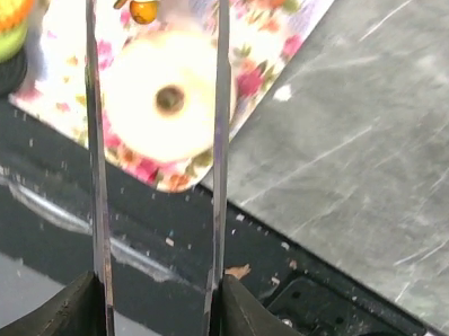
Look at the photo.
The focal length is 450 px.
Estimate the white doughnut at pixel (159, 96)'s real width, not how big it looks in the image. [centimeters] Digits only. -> 5.7
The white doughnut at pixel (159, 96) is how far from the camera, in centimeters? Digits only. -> 23.0
